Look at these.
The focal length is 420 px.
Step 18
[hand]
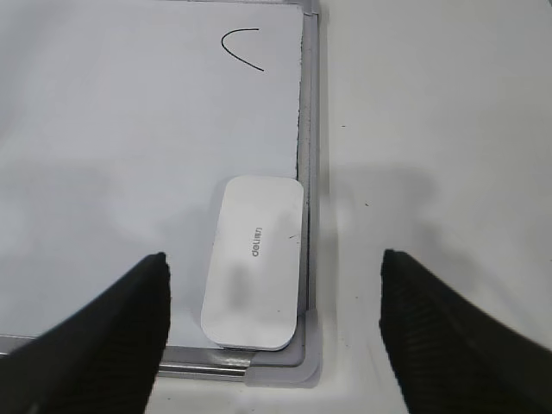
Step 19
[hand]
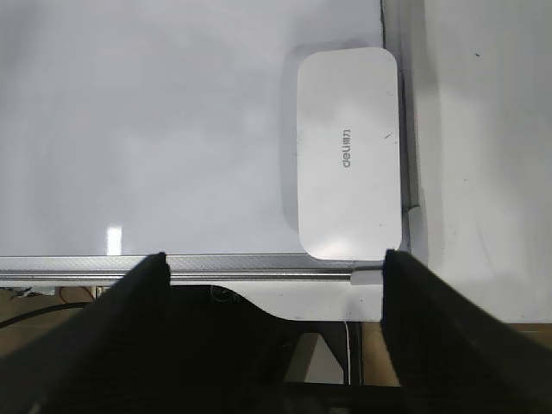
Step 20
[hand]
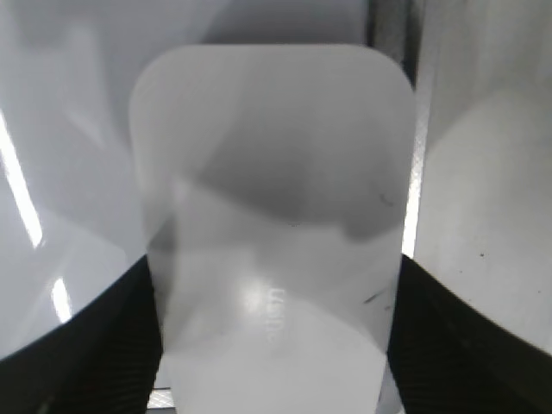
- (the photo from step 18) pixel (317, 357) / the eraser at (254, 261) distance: 76 mm
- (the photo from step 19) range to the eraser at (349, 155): 261 mm
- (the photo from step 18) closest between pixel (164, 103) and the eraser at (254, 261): the eraser at (254, 261)
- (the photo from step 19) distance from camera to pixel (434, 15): 294 mm
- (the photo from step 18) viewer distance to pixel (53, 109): 424 mm
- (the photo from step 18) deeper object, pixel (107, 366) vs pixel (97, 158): pixel (97, 158)
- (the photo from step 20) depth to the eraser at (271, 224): 99 mm
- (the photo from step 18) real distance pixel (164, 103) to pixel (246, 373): 274 mm
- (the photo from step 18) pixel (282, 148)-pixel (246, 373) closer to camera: pixel (246, 373)
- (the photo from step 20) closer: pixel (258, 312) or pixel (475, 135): pixel (258, 312)
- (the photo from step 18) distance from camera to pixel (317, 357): 283 mm
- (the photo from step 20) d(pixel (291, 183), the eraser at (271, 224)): 11 mm
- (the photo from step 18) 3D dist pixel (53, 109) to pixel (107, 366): 411 mm
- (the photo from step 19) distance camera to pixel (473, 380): 71 mm
